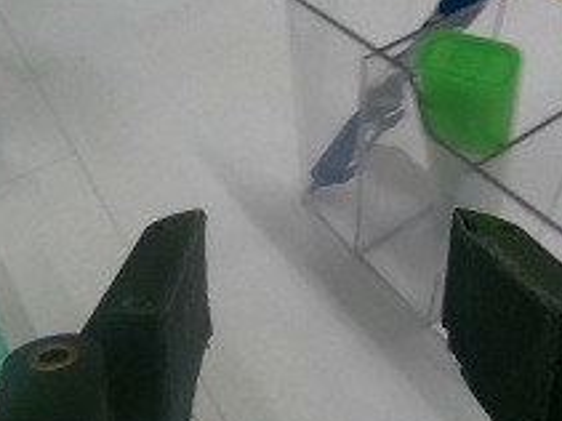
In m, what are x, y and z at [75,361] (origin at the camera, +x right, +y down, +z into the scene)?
(-0.024, 0.018, 0.067)

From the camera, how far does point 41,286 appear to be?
0.794 ft

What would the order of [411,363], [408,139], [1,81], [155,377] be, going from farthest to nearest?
[1,81] → [411,363] → [408,139] → [155,377]

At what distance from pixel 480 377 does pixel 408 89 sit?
0.087m

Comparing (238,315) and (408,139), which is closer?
(408,139)

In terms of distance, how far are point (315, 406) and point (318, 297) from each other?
45 millimetres

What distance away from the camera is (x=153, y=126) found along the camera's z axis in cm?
30.6

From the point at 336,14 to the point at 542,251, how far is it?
0.461 feet

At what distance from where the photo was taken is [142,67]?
1.118ft

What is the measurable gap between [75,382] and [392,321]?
0.169 meters

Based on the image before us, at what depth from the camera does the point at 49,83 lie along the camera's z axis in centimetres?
33.6

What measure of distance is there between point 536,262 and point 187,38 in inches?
12.22

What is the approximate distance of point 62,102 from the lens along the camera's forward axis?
1.064 feet

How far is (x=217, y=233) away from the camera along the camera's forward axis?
25.4 centimetres

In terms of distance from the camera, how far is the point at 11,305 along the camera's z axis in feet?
0.777

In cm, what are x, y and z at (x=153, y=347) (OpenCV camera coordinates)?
(-1.6, 1.8, 7.3)

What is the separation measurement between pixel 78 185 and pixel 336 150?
5.46 inches

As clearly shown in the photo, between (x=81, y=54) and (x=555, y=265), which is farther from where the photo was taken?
(x=81, y=54)

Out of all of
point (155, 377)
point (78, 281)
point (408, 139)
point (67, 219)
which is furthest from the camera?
point (67, 219)

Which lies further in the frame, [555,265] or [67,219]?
[67,219]

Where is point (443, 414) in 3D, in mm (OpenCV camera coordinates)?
(55, 69, 193)

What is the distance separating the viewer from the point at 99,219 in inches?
10.44

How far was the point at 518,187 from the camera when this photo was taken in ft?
0.599
